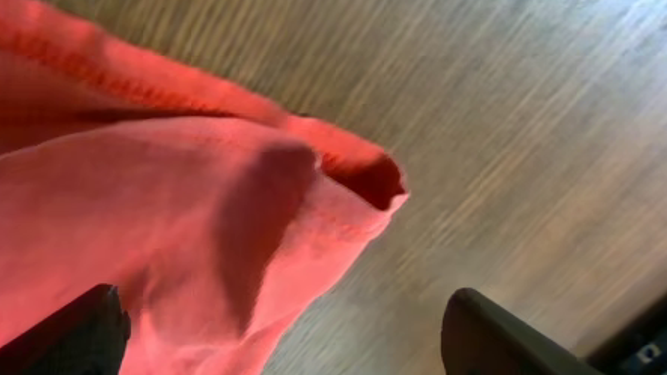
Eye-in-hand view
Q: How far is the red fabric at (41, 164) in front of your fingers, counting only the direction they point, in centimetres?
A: Still 4.2 cm.
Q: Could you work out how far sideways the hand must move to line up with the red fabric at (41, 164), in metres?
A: Best guess: 0.064 m to the left.
